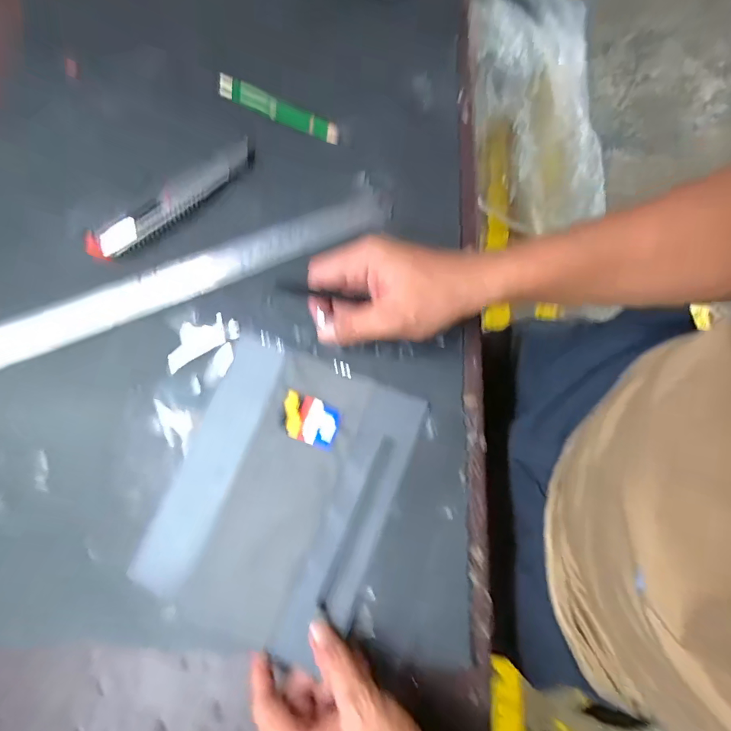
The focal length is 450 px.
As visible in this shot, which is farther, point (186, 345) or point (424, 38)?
point (424, 38)

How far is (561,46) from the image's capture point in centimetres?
112.6

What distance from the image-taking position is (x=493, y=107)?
1160mm

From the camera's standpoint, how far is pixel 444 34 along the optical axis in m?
0.46

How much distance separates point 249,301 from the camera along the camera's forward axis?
1.320 ft

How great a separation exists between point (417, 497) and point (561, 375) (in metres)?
0.20

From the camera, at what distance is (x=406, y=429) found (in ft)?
1.23

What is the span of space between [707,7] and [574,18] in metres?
0.57

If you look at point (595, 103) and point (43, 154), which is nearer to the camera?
point (43, 154)

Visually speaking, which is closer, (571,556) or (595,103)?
(571,556)

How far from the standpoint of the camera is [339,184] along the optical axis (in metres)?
0.42

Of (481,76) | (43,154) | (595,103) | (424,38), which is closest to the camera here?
(43,154)

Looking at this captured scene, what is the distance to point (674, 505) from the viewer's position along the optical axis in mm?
262

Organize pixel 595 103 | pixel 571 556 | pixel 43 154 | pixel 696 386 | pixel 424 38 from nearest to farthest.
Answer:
pixel 696 386 → pixel 571 556 → pixel 43 154 → pixel 424 38 → pixel 595 103

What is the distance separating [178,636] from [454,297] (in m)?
0.33

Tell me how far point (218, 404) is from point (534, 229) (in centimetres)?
106.7

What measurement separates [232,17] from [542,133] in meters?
0.95

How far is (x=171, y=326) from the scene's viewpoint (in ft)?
1.33

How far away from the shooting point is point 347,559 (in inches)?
13.80

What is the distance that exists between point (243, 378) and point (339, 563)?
172 mm

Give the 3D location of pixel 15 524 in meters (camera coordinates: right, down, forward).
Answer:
(-0.284, 0.129, 0.364)

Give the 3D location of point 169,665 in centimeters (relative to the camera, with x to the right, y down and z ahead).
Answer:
(-14.9, 22.7, 33.9)

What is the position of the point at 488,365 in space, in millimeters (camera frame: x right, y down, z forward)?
(127, 0, 462)
